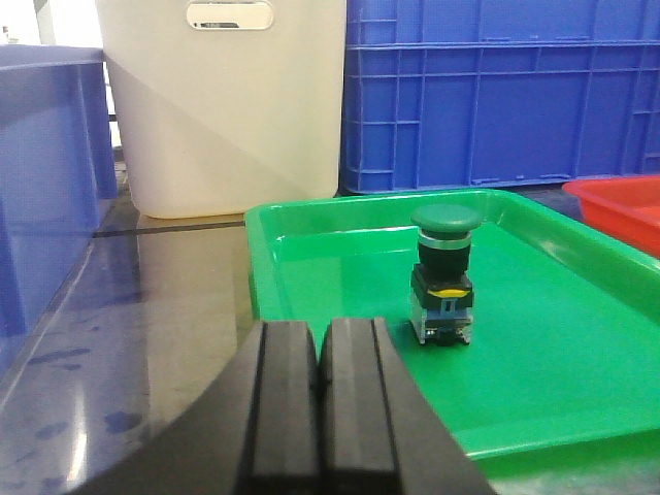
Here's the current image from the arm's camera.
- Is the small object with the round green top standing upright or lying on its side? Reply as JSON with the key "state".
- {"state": "upright"}
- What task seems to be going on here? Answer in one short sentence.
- The robot seems to be picking up or placing a small object in a green tray.
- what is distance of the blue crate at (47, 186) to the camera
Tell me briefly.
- Depth: 35.5 cm.
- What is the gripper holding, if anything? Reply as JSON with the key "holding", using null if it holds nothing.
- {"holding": null}
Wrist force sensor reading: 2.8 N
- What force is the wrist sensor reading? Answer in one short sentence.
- The wrist force sensor reads 2.8 N.
